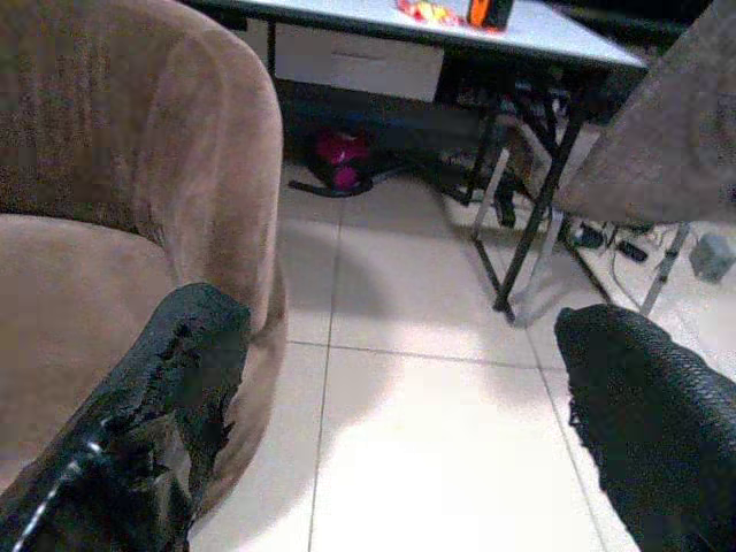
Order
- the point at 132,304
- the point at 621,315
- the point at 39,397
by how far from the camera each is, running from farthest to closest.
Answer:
the point at 132,304 > the point at 39,397 > the point at 621,315

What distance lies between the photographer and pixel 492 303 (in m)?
1.374

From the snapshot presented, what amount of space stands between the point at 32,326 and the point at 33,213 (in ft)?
1.013

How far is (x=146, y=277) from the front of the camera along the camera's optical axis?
0.720 metres

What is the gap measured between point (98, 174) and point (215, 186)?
31.1cm

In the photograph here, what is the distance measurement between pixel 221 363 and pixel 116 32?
2.670 feet

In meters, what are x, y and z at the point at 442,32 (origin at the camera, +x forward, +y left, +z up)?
(0.838, -0.131, 0.433)

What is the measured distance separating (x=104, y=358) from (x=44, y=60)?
478mm

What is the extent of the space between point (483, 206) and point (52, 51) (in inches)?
47.97

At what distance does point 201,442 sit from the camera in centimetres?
7.5

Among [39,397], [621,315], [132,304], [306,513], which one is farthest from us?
[306,513]

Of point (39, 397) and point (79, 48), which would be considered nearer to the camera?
point (39, 397)

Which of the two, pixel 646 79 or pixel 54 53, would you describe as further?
pixel 646 79

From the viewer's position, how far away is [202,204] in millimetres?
581

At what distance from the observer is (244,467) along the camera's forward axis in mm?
783

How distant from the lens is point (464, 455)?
98.1 cm

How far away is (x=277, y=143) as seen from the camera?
61.3cm

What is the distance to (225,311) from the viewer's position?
0.087 metres

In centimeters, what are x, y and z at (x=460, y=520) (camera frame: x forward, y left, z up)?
(88.0, -17.2, -46.7)

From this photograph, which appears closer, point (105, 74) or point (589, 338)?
point (589, 338)

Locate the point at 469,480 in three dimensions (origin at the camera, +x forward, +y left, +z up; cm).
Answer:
(94.3, -20.3, -41.9)

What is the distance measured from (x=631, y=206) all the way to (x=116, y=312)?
1.060 meters

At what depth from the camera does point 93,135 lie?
0.729 meters
